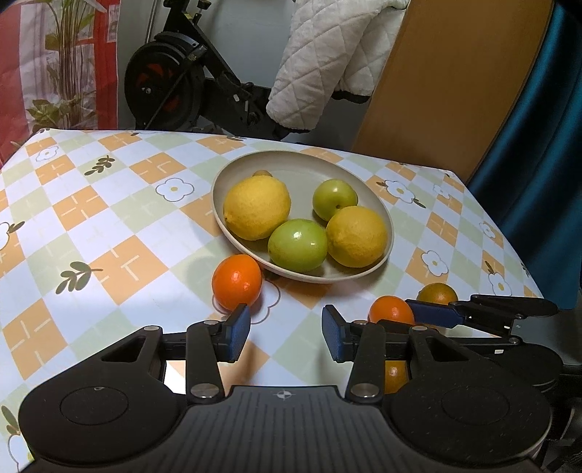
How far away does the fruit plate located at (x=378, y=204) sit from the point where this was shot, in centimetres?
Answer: about 30.9 centimetres
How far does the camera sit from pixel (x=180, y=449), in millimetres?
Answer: about 39 millimetres
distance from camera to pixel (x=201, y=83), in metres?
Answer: about 0.920 metres
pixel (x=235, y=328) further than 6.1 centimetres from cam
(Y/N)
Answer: Y
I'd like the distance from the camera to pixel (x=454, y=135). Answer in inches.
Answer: about 20.1 inches
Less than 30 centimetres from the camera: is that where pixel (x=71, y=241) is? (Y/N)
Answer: Y
